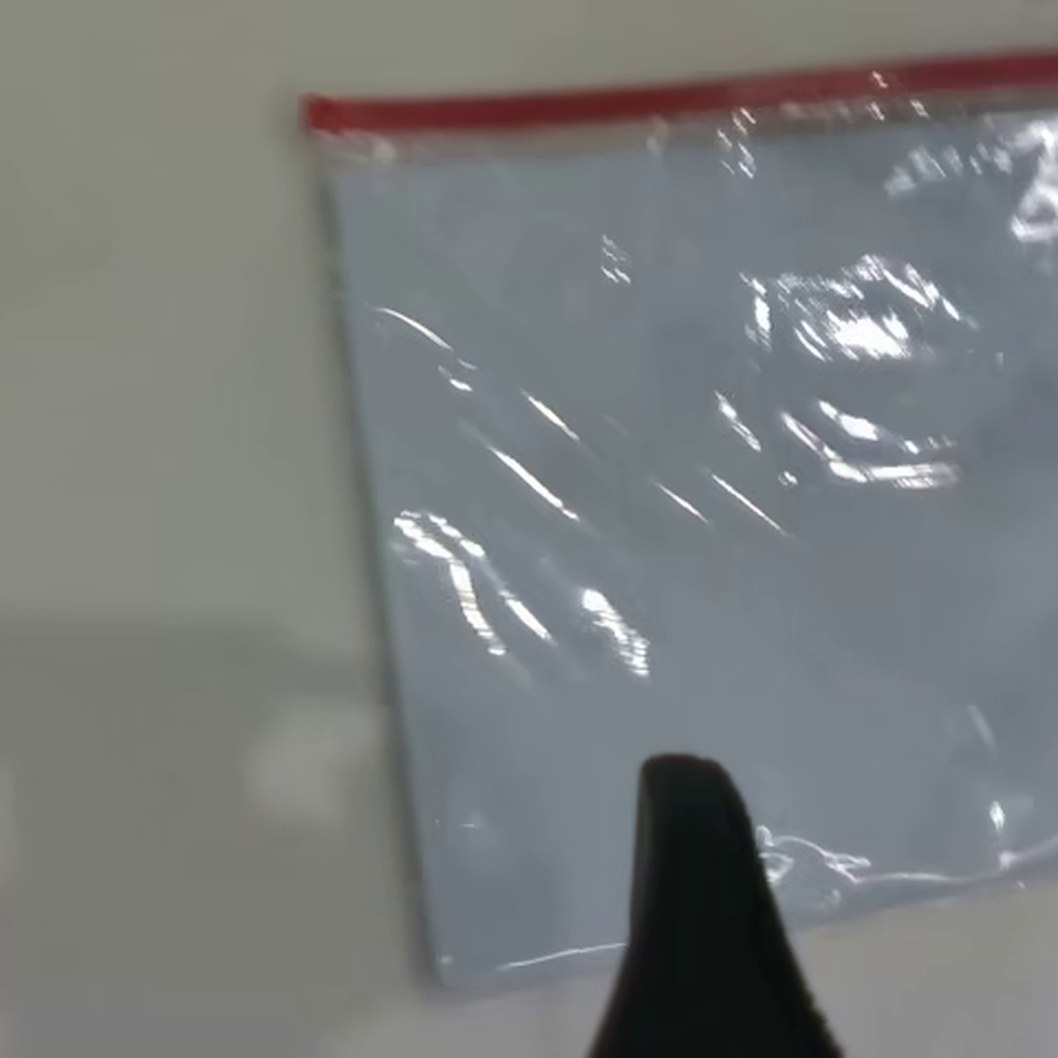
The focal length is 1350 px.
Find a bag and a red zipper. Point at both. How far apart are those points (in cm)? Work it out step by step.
Bag: at (728, 552), depth ≈ 37.4 cm
Red zipper: at (679, 100), depth ≈ 39.2 cm
Difference in the image plane ≈ 13.1 cm
Depth difference = 39.2 - 37.4 = 1.8 cm
Straight-line distance = sqrt(difference in the image plane^2 + depth difference^2) = sqrt(13.1^2 + 1.8^2) = 13.2 cm
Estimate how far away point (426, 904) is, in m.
0.341
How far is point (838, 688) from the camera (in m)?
0.375
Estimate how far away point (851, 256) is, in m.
0.400
